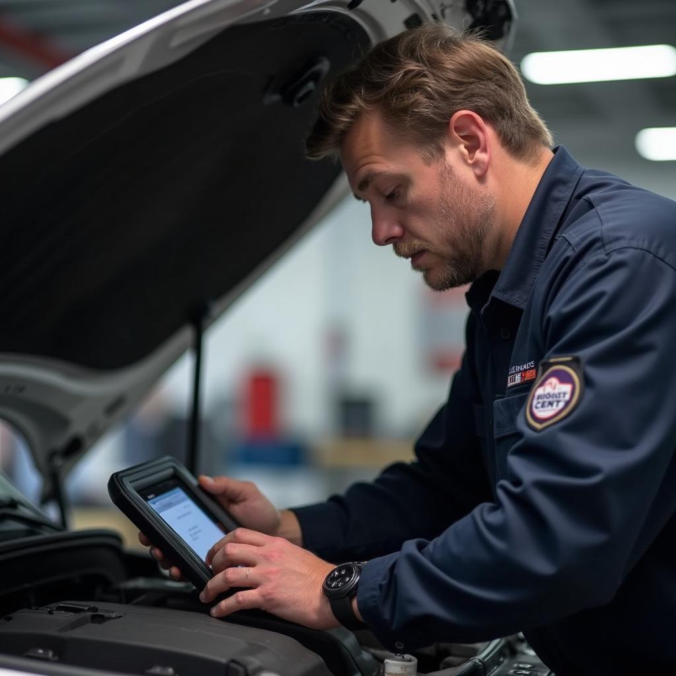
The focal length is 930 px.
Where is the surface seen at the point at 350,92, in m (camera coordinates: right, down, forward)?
(0.02, -0.34, 1.30)

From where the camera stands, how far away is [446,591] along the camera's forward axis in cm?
101

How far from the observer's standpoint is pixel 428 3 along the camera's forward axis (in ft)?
4.56

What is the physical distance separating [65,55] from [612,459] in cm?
557

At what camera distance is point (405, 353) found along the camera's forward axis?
8.66 metres

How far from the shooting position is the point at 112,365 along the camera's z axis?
1.96m

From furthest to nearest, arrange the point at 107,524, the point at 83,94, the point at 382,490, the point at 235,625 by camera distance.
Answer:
1. the point at 107,524
2. the point at 382,490
3. the point at 235,625
4. the point at 83,94

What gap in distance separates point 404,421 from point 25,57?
15.2 ft

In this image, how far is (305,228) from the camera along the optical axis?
6.48 feet

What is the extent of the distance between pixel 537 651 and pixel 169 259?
0.98 meters

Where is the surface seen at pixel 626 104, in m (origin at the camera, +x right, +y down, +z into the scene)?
(2.01, -1.63, 6.54)

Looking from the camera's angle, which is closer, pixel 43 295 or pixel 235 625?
pixel 235 625

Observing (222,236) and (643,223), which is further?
(222,236)

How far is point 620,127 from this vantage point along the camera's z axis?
23.7ft

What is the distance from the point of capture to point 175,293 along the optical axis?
1896mm

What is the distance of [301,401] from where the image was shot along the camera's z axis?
8703 mm

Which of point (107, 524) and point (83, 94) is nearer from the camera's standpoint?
point (83, 94)

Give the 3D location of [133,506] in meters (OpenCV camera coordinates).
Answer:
(-0.28, 0.23, 1.27)

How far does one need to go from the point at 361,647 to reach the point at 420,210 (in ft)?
2.13

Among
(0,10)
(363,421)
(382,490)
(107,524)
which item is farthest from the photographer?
(363,421)

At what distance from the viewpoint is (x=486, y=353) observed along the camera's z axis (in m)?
1.41

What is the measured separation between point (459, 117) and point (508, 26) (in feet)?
1.20

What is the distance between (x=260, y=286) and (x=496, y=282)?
765 centimetres
